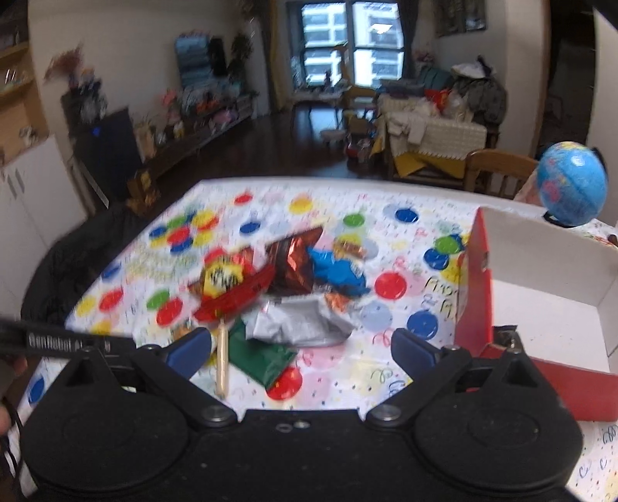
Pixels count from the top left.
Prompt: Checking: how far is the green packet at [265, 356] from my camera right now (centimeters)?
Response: Approx. 28.7 centimeters.

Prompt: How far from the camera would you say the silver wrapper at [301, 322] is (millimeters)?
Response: Approx. 294 millimeters.

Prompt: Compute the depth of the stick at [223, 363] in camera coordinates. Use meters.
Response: Approx. 0.278 meters.

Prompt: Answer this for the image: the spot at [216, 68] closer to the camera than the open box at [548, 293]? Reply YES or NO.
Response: NO.

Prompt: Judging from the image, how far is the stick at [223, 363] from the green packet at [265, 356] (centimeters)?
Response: Approx. 4.4 centimeters.

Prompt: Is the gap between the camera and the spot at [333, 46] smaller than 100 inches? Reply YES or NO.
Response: NO.

